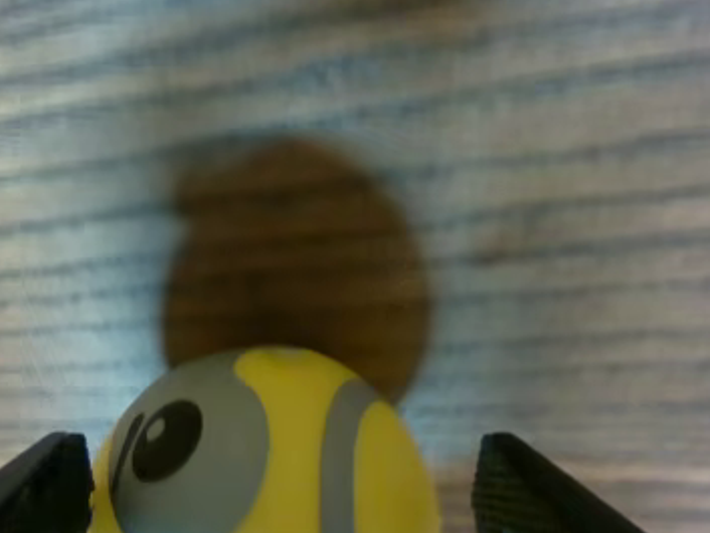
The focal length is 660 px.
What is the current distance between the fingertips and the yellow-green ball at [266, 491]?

About 0.6 centimetres

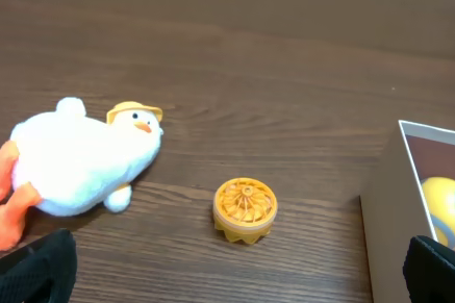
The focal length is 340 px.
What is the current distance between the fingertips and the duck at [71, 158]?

About 18.5 centimetres

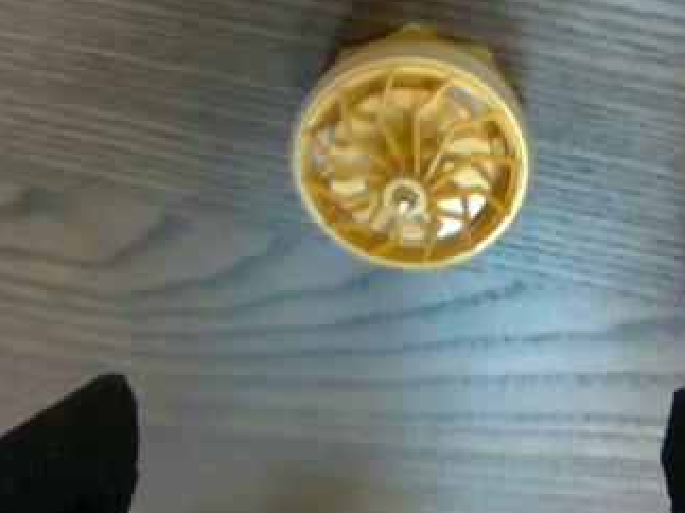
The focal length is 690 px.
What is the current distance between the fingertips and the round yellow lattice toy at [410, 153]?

About 5.9 centimetres

